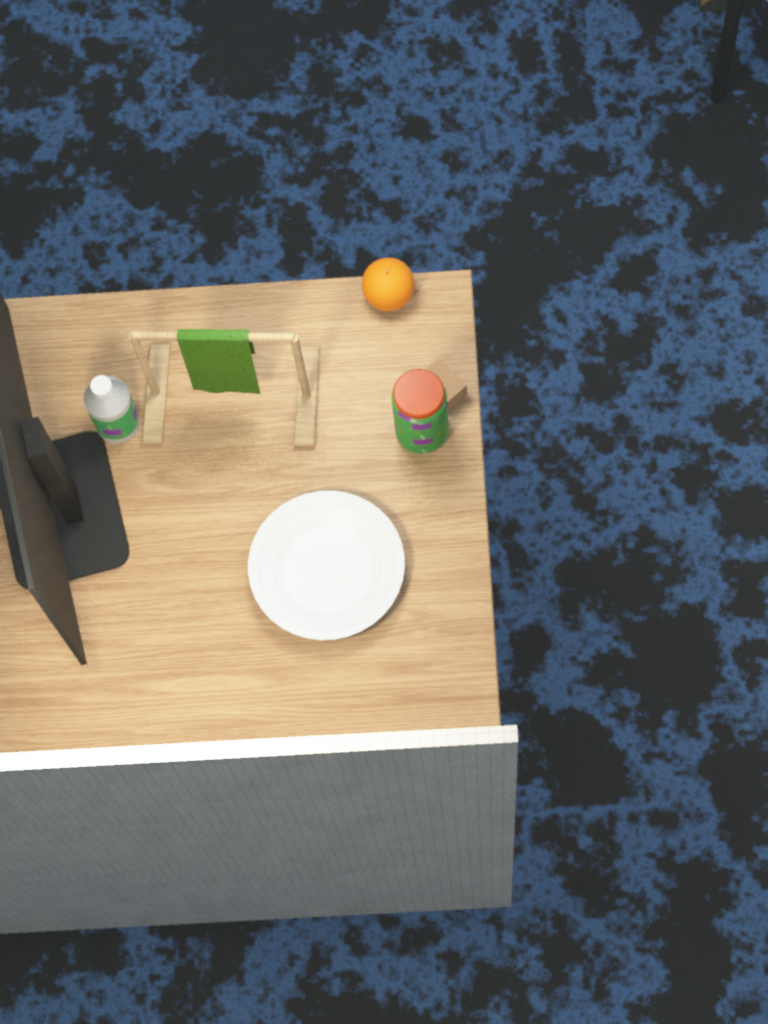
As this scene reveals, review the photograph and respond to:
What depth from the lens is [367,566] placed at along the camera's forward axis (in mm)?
2984

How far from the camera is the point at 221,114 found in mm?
4066

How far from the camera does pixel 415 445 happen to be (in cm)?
300.8

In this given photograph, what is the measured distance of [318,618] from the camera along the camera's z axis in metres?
2.956

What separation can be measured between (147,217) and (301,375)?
1.127 metres

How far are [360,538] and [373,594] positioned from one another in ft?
0.293

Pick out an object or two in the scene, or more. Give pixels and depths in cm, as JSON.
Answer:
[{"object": "plate", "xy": [326, 565], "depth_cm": 298.8}, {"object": "jar", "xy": [420, 411], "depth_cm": 291.0}]

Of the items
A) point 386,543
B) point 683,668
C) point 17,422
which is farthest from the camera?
point 683,668

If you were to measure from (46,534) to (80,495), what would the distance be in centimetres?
28.3

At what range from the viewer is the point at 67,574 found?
9.833ft

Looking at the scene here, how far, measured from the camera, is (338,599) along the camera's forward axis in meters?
2.969

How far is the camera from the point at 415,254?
3.940 m

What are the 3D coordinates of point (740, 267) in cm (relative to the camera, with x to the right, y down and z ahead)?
(67.2, -46.1, 389.6)

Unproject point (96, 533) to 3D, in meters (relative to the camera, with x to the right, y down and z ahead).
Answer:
(-0.420, 0.031, 3.016)

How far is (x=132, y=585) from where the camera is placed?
2.997 m

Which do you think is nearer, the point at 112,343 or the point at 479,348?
the point at 112,343

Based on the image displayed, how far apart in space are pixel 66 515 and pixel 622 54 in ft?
5.530

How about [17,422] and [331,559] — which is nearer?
[17,422]
